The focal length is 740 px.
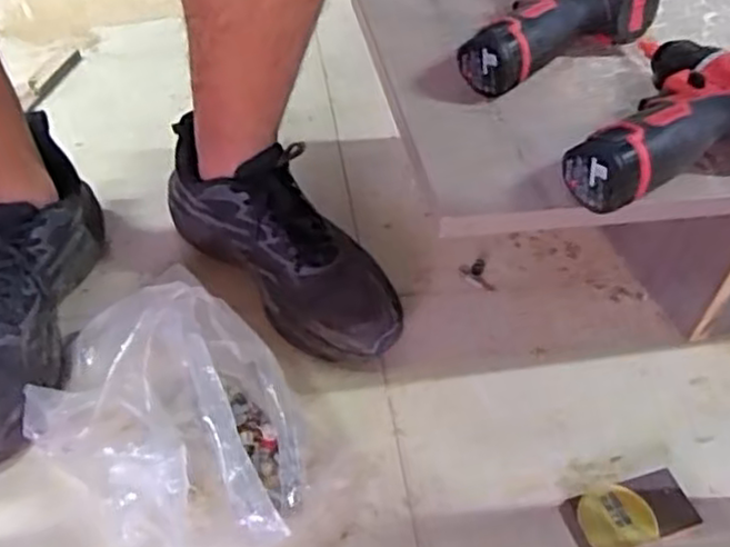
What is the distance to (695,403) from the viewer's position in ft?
2.107

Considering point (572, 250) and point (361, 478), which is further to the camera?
point (572, 250)

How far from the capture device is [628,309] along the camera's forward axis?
71.7 centimetres

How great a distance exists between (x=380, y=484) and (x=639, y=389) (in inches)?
9.89

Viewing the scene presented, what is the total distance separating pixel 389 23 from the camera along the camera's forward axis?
0.630 metres

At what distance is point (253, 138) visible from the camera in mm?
608

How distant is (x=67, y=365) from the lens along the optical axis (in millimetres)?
620

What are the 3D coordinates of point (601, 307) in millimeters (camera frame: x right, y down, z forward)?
(233, 33, 717)

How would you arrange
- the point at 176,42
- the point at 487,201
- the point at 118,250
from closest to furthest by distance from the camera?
the point at 487,201, the point at 118,250, the point at 176,42

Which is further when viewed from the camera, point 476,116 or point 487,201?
point 476,116

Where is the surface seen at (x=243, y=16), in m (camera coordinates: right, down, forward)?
(-0.082, -0.174, 0.502)

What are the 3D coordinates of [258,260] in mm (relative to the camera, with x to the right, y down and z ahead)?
(-94, -11, 654)

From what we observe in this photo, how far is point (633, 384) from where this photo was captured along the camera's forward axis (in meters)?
0.650

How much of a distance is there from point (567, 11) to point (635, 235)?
10.42 inches

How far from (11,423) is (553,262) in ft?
1.681

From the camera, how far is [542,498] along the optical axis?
0.569m

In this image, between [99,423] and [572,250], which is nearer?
[99,423]

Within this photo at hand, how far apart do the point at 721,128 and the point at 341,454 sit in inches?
14.41

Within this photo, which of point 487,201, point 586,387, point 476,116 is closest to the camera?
point 487,201

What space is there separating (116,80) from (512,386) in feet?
2.117

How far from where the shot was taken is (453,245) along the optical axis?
0.765 metres

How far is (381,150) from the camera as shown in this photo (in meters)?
0.864

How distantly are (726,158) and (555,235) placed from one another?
267mm
